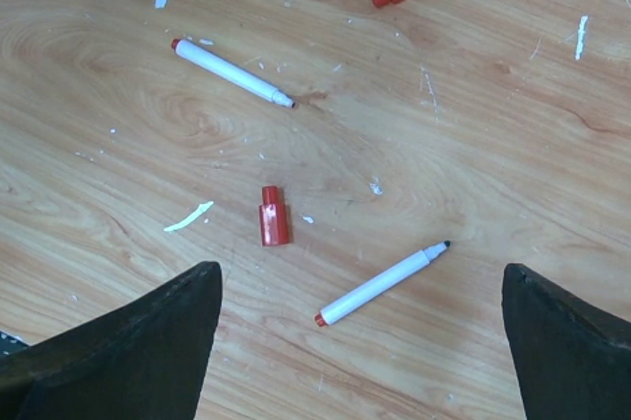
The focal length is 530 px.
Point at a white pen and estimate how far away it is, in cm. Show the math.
Location: (379, 284)
Endpoints: (316, 323), (449, 241)
Size in the image = √((449 − 316)² + (323 − 241)²) = 156 px
Actual size ≈ 8.6 cm
Distance from the camera = focal length × actual size ÷ size in the image = 530 × 8.6 ÷ 156 = 29.2 cm
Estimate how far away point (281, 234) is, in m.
0.297
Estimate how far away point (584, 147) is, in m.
0.293
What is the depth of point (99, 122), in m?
0.321
